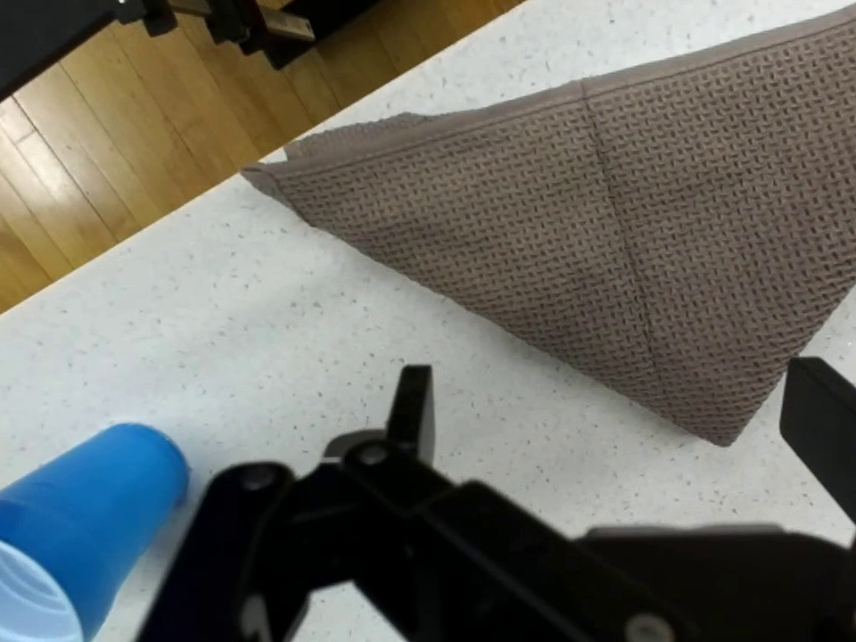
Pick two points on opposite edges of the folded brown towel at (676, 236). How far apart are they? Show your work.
Physical size ≈ 17.5 cm
Edges: (635, 67), (727, 445)
Size in pixels = √((727 - 635)² + (445 - 67)²) = 389 px
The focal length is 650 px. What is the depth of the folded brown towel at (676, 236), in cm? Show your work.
Distance from the camera = focal length · physical size / size in pixels = 650 · 17.5 / 389 = 29.2 cm
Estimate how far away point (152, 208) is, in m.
1.250
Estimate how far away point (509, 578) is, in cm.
7.8
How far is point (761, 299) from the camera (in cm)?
27.6
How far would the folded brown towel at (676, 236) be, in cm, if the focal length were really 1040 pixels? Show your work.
Distance from the camera = focal length · physical size / size in pixels = 1040 · 17.5 / 389 = 46.8 cm
